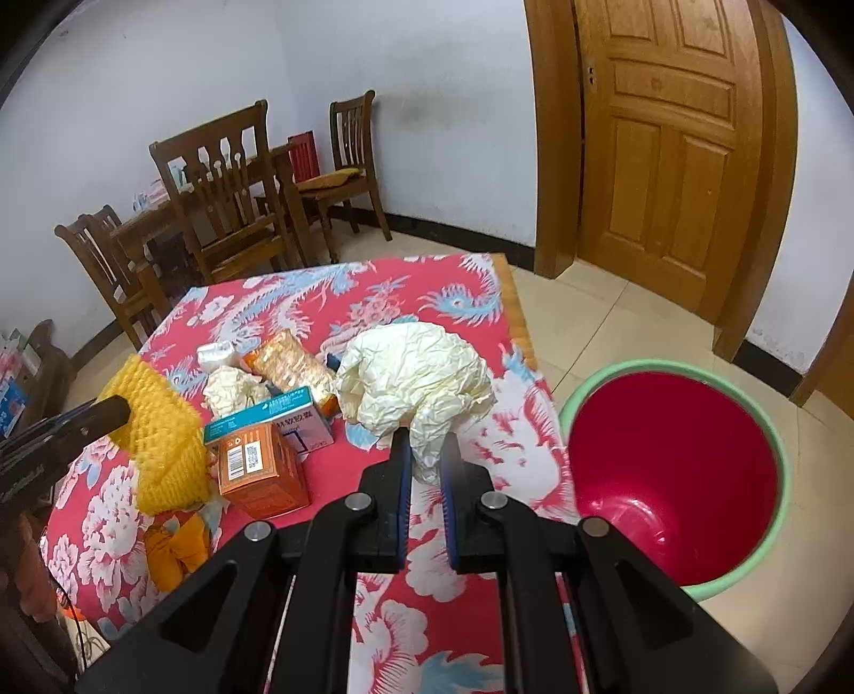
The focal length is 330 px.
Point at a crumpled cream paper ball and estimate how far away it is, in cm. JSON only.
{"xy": [411, 373], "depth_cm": 10.9}
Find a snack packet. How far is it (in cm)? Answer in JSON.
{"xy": [291, 363], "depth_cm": 25.8}
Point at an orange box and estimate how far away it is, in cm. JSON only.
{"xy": [261, 470], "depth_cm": 16.7}
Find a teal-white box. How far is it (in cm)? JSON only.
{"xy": [272, 417], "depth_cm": 19.9}
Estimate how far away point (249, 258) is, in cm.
104.3
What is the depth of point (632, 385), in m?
0.29
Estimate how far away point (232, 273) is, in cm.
101.9
